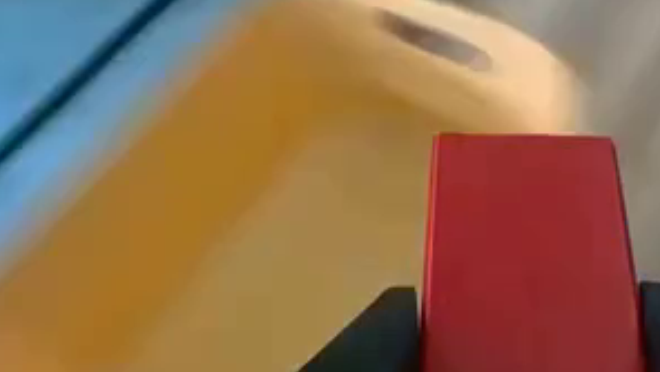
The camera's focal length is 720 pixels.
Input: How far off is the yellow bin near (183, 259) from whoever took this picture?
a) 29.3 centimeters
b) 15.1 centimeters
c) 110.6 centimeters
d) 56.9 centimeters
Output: a)
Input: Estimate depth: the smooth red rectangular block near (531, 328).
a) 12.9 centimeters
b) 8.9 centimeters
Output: b)
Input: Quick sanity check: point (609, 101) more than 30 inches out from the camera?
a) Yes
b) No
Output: b)
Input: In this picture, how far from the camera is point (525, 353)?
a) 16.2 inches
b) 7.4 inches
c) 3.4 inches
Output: c)
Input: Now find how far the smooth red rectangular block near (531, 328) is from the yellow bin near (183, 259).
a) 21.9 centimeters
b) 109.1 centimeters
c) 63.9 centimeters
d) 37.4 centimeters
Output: a)
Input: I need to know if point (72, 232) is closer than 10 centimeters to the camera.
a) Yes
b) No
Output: b)
